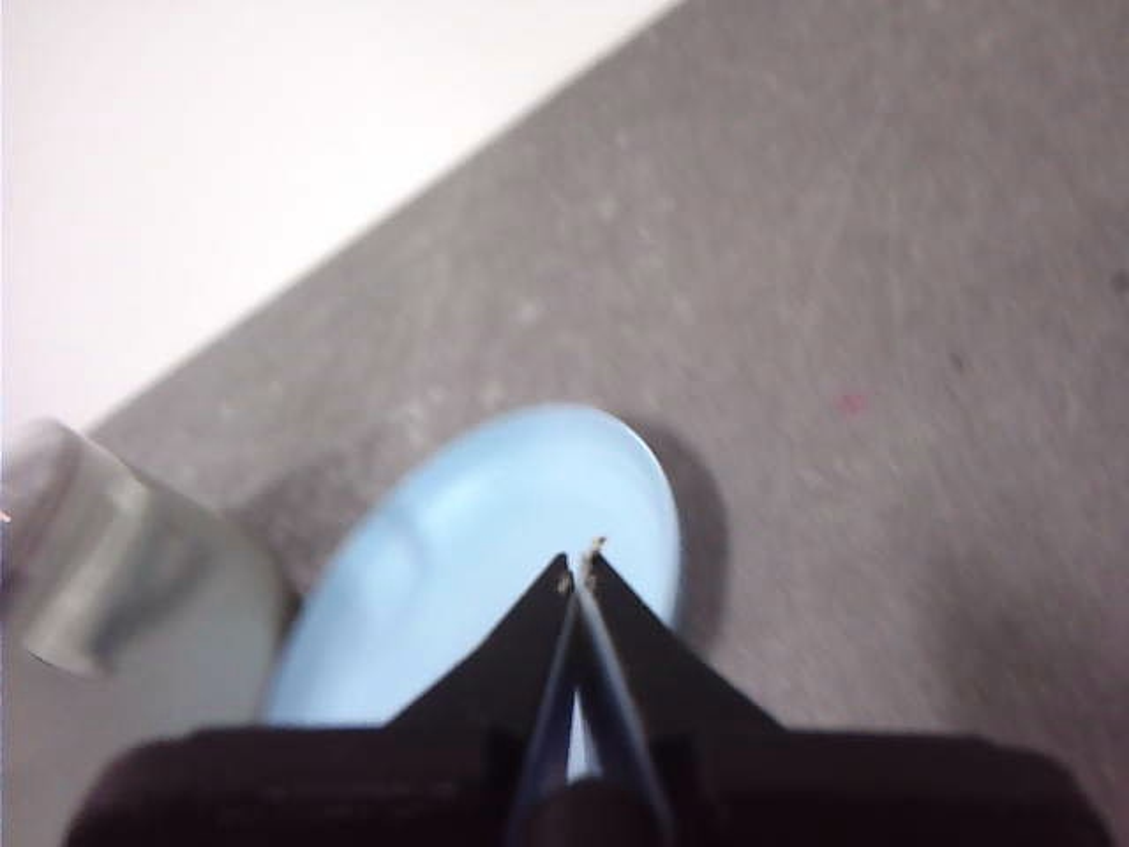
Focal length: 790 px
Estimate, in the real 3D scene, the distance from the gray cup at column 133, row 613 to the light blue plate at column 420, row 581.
My estimate is 11.9cm.
